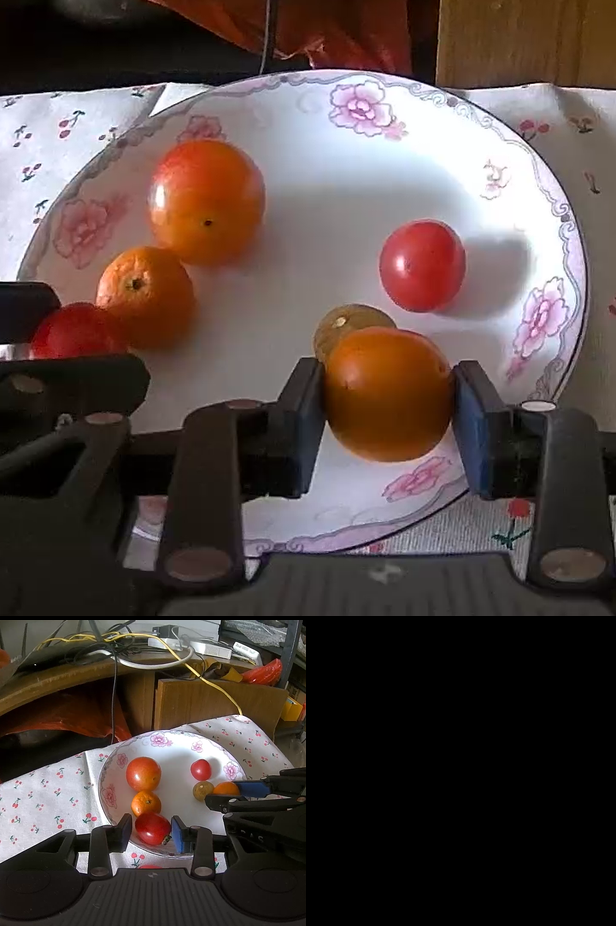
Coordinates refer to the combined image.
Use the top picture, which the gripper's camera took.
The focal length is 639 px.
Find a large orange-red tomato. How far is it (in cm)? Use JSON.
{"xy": [206, 200], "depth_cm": 20.2}
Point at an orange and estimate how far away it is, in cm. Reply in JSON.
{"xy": [389, 393], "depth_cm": 12.7}
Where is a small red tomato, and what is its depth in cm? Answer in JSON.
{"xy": [422, 265], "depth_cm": 19.4}
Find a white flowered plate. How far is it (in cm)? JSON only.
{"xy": [311, 130], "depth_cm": 25.5}
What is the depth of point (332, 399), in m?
0.130
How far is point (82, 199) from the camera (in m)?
0.222
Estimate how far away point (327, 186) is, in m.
0.245
